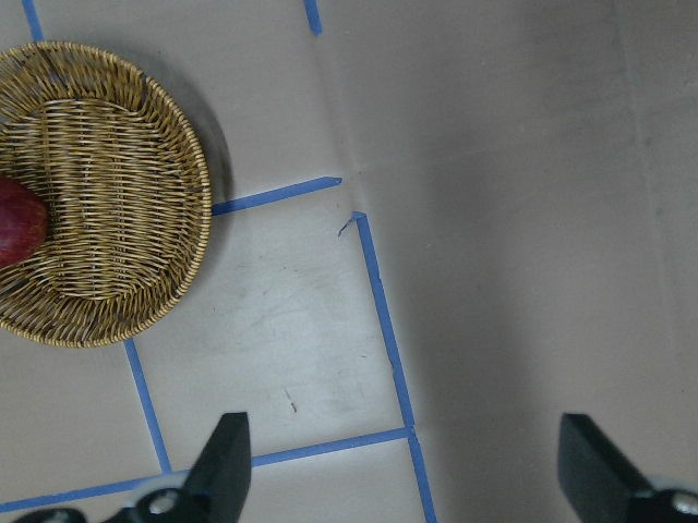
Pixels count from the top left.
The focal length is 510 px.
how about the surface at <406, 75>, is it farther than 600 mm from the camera No
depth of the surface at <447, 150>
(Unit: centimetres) 42.2 cm
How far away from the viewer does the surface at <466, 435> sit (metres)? 0.457 m
